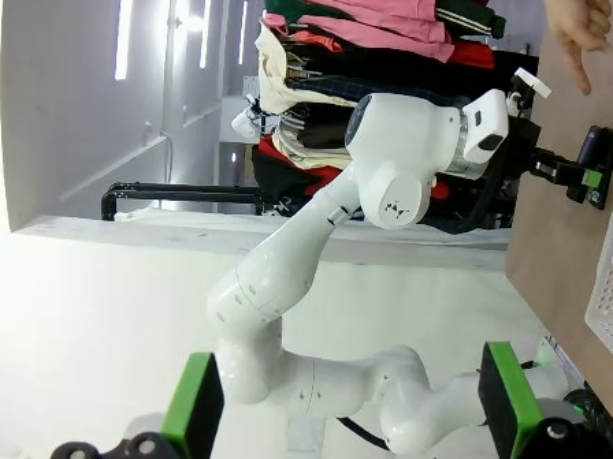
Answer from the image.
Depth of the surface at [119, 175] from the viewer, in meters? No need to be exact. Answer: The camera is 3.02 meters from the surface at [119, 175].
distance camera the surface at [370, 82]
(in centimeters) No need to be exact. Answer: Depth: 173 centimeters.
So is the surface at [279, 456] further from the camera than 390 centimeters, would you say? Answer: No
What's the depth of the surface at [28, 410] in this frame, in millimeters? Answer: Roughly 2036 millimeters from the viewpoint.
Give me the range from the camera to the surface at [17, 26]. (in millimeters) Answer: 1700 millimeters.
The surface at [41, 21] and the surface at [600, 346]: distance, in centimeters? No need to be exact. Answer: About 232 centimeters apart.
